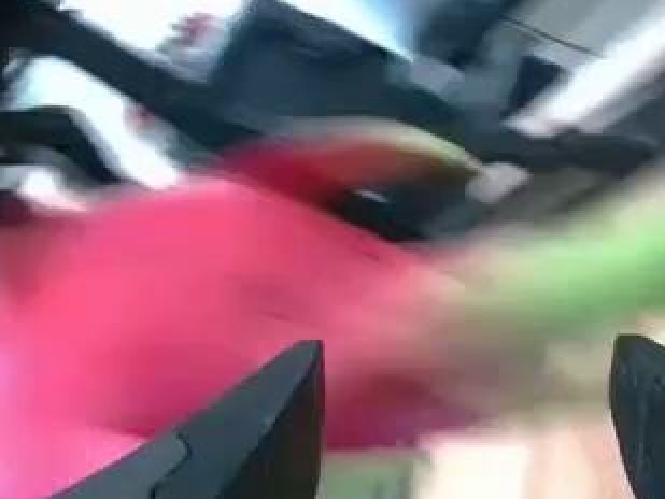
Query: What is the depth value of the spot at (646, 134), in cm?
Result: Around 47.2 centimetres.
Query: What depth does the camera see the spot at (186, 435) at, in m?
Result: Depth: 0.072 metres.
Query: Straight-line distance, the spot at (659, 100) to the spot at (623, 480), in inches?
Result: About 10.7 inches apart.
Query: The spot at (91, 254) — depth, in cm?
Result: Approximately 16.4 centimetres.
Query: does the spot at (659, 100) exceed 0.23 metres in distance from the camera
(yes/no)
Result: Yes.
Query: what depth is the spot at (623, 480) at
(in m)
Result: 0.365 metres from the camera.
